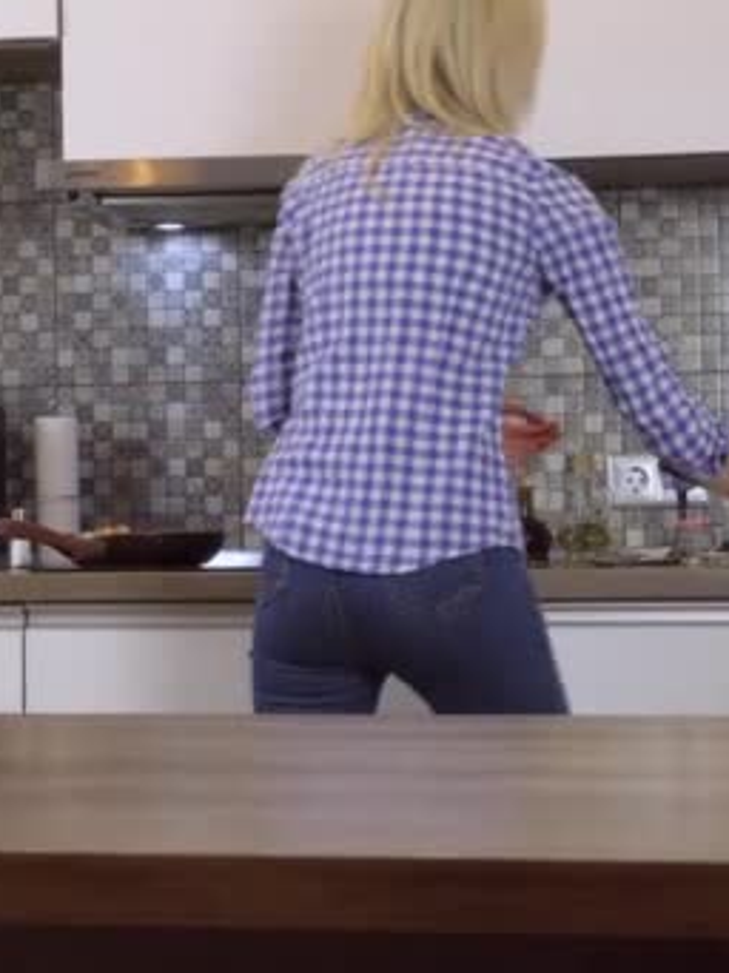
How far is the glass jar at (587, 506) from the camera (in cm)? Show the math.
Edges: (584, 454), (584, 559)
Physical size: about 15.2 cm
Apparent size = 559 - 454 = 105 px
Focal length: about 2130 px
Depth = focal length * physical size / apparent size = 2130 * 15.2 / 105 = 308.3 cm
